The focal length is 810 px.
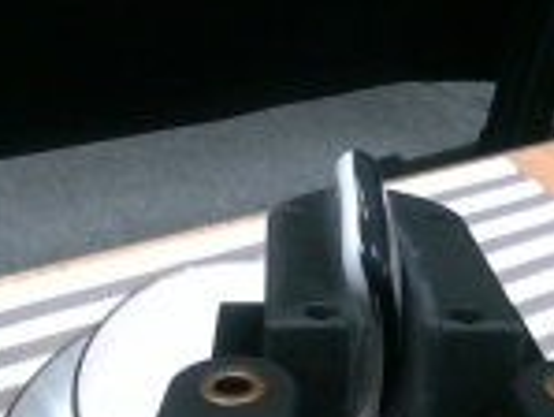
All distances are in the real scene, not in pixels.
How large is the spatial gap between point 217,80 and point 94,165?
0.252 m

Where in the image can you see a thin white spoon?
[358, 217]

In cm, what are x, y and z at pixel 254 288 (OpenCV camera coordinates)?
(-0.8, 2.9, 28.7)

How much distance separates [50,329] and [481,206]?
0.247m

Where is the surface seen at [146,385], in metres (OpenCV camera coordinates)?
(-0.041, 0.056, 0.255)

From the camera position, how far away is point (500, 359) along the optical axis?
76 millimetres

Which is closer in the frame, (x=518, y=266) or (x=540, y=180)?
(x=518, y=266)

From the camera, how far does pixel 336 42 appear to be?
144.2 centimetres

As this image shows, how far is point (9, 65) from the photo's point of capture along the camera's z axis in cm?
119.7

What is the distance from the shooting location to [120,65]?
1.278 meters

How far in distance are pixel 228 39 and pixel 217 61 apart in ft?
0.137

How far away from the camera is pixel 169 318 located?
0.277 metres

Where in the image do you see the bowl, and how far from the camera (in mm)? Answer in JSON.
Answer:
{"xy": [154, 340], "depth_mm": 269}

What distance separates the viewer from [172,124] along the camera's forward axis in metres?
1.385

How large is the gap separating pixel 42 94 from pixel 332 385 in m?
1.237

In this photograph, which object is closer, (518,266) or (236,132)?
(518,266)

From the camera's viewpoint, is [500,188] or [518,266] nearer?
[518,266]

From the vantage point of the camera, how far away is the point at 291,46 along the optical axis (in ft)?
4.608

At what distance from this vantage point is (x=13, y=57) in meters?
1.192
